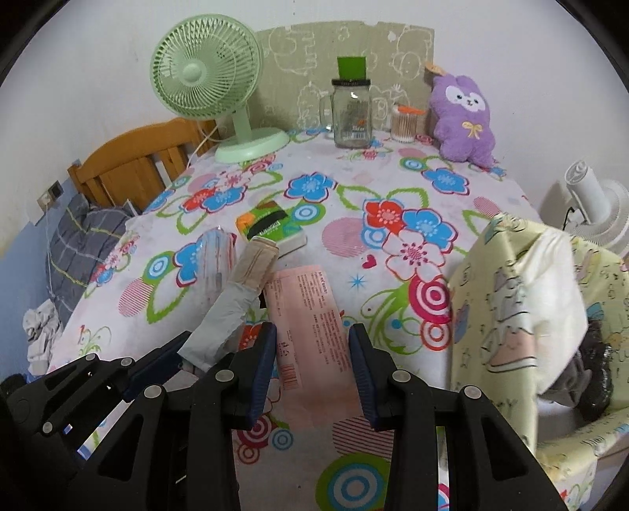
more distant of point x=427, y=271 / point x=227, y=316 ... point x=427, y=271
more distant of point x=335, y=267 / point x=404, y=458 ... point x=335, y=267
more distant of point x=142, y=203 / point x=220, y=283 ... point x=142, y=203
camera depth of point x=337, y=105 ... 36.0 centimeters
